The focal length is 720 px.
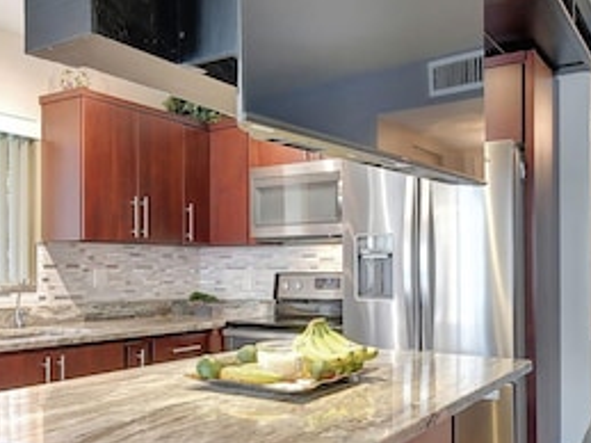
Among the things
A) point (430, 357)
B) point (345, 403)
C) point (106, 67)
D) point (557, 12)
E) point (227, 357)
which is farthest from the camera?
point (557, 12)

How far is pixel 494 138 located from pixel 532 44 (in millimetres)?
458

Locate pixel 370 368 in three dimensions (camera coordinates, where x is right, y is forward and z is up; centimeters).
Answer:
(22, 222, -45)

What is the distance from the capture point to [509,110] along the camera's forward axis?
3.71 metres

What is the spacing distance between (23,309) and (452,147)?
97.6 inches

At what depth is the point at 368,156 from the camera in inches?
77.2

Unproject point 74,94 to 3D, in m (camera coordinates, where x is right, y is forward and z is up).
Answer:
(-1.21, 3.81, 0.69)

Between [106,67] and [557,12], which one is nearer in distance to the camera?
[106,67]

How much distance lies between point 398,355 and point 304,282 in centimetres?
193

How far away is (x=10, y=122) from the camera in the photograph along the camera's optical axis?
372cm

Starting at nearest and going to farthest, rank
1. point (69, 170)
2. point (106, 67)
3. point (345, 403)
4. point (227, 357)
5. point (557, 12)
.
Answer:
point (106, 67) < point (345, 403) < point (227, 357) < point (557, 12) < point (69, 170)

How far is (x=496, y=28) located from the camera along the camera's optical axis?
3376mm

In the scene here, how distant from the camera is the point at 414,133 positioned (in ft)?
6.73

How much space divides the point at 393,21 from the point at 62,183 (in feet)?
8.10

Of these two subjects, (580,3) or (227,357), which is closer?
(227,357)

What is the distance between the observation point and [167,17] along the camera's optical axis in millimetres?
1370

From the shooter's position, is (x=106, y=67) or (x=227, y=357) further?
(x=227, y=357)

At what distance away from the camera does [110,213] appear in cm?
391

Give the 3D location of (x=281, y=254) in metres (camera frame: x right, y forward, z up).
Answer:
(-0.11, 4.67, -0.22)

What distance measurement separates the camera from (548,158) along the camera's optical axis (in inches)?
154

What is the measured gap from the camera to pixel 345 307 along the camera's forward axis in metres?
3.79

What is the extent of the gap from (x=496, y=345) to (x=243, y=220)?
170 cm

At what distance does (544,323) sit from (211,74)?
2.83 m
